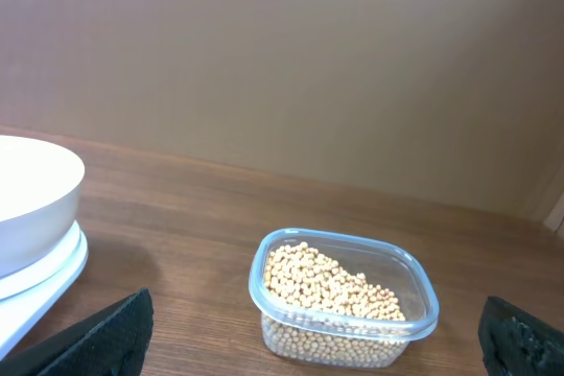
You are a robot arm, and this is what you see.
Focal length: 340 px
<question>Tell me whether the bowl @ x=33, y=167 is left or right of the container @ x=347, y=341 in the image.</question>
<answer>left</answer>
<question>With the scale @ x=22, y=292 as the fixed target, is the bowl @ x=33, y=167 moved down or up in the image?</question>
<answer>down</answer>
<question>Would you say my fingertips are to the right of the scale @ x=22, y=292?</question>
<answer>yes</answer>
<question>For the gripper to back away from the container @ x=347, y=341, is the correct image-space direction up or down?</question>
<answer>up</answer>
